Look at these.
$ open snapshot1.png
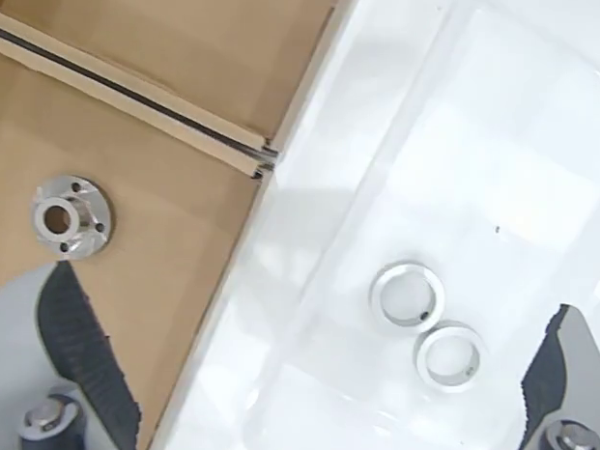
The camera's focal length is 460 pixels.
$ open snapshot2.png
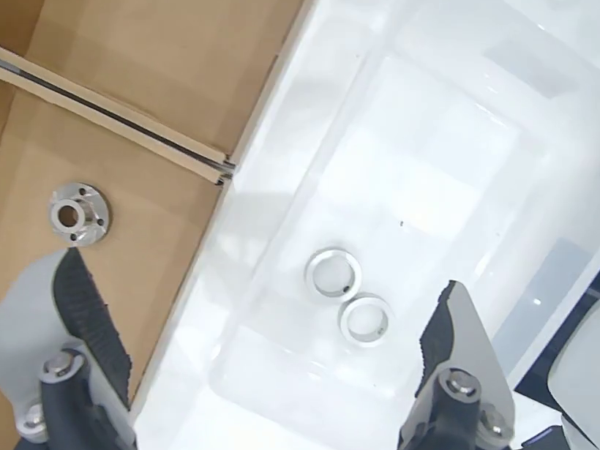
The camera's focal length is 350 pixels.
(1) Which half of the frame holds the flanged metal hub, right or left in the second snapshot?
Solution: left
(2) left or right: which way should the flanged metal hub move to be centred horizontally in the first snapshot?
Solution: right
